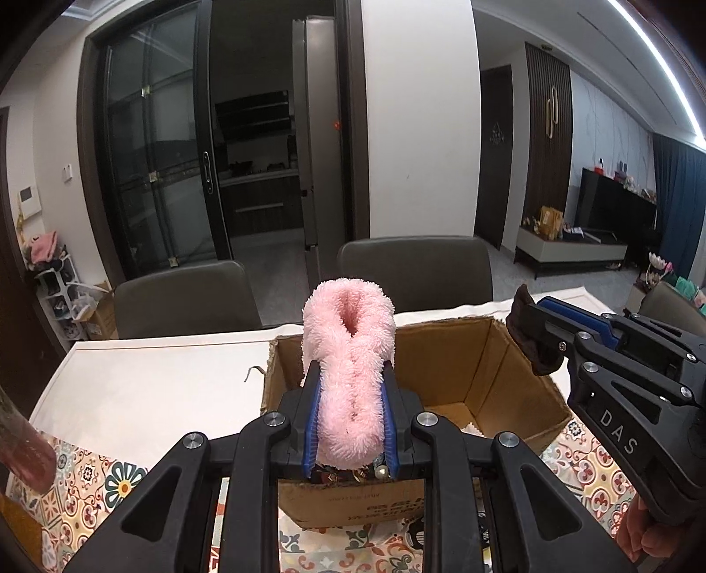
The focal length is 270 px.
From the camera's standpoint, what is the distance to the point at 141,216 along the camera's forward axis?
44.32 inches

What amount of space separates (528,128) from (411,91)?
5.550ft

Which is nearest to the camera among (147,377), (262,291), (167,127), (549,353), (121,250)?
(549,353)

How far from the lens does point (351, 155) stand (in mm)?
1097

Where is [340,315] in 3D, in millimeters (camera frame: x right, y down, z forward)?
(-4, 7, 125)

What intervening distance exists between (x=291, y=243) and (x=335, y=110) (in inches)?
74.54

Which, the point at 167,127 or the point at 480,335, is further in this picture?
the point at 167,127

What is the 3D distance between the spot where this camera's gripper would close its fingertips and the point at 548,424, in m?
0.185

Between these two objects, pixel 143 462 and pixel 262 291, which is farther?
pixel 262 291

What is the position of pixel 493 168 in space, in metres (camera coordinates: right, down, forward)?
(1.601, -1.466, 2.463)

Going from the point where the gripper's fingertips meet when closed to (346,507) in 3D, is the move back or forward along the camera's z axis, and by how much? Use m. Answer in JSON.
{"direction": "forward", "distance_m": 0.022}

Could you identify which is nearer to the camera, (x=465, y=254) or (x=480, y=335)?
(x=480, y=335)

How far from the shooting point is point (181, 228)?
4.015 ft

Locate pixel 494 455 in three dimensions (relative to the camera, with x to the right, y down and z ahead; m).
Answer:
(0.041, 0.043, 0.059)

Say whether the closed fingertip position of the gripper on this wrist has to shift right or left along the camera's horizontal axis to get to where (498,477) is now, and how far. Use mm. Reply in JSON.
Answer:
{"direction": "right", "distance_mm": 39}

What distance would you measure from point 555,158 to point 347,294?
2.919 meters

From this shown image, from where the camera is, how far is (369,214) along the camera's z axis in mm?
1232

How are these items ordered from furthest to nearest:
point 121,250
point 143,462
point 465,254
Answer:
point 121,250 → point 465,254 → point 143,462

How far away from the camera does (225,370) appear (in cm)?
40.5

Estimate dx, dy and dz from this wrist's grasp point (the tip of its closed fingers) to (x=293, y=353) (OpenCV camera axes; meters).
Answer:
(-0.053, 0.016, 0.121)

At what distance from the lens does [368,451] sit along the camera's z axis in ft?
0.271

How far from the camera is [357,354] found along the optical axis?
0.105 m

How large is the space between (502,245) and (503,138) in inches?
46.57

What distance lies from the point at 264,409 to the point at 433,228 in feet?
4.319

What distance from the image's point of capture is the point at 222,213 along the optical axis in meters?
1.207

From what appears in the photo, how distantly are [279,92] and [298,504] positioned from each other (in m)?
3.413

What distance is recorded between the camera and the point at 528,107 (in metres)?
1.586
